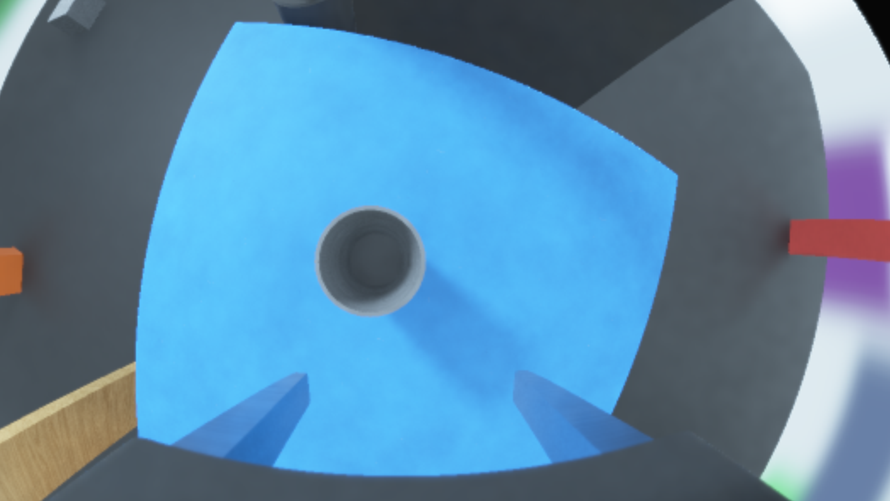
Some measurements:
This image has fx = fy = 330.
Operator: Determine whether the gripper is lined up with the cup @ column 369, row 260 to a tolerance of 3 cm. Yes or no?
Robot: no
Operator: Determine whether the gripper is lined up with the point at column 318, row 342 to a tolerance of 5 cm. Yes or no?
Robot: no
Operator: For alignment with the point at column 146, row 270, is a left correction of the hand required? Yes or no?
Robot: yes
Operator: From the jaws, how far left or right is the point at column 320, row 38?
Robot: left: 9.6 cm
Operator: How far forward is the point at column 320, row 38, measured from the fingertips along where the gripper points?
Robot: around 13.4 cm
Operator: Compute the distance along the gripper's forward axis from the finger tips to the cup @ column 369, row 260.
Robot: around 13.4 cm
